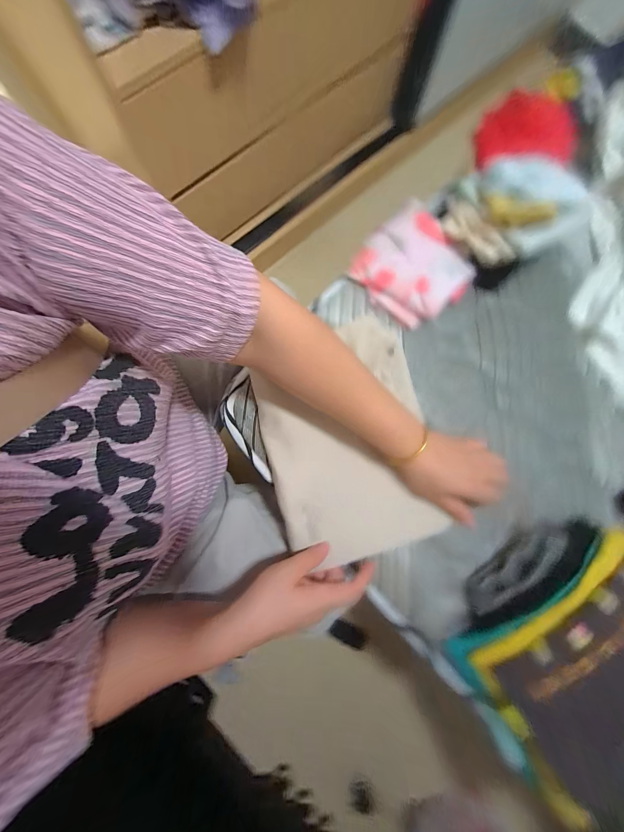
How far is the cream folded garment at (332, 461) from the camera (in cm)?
37.7
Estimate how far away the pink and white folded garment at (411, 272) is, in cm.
42.2
